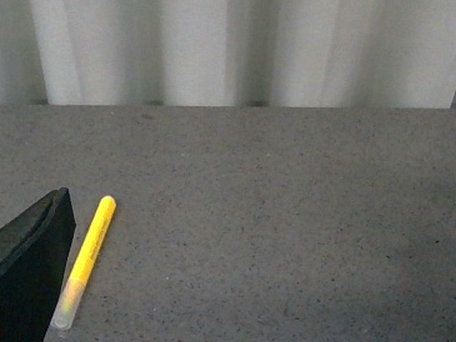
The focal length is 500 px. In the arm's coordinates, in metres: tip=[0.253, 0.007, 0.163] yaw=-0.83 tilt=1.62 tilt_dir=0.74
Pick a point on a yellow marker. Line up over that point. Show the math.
Yellow marker: at (85, 260)
Spot straight below the gripper: below the image
Gap right in the image ~ -0.116 m
Gap up in the image ~ 0.226 m
Image right, in the arm's axes = (cos(yaw), sin(yaw)) = (cos(-0.83), sin(-0.83)) = (0.675, -0.738)
Image up, in the arm's axes = (-sin(yaw), cos(yaw)) = (0.738, 0.675)
Move = gap right * image right + gap up * image up = -0.116 * (0.675, -0.738) + 0.226 * (0.738, 0.675) = (0.088, 0.238) m
Goal = tip + move = (0.253, 0.007) + (0.088, 0.238) = (0.341, 0.245) m
Length of the move = sqrt(0.088**2 + 0.238**2) = 0.254 m
Lined up before moving (within 0.02 m)? 0.254 >= 0.02, so no
